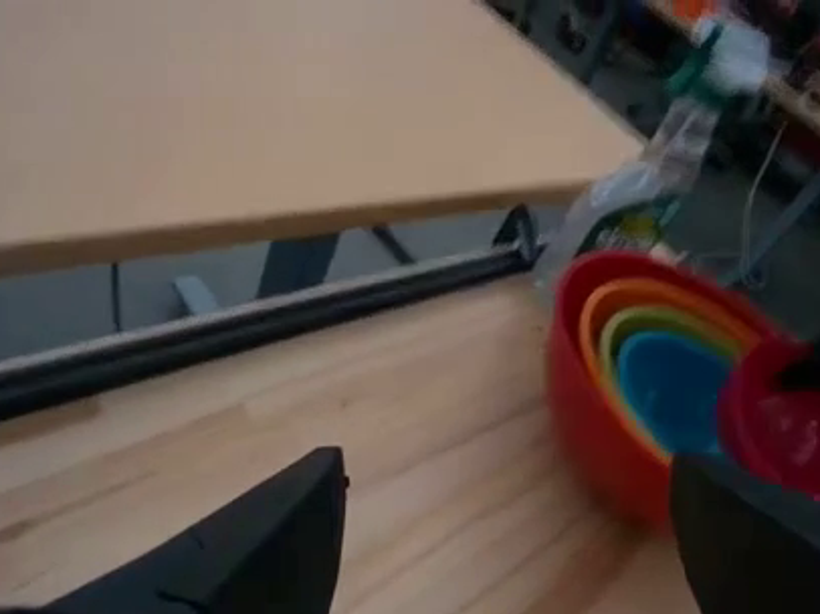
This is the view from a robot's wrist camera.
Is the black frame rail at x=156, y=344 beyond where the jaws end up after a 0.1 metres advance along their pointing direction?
Yes
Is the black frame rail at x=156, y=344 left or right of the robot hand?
Left
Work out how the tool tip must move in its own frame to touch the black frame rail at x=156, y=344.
Left by 0.207 metres, down by 0.071 metres and forward by 0.299 metres
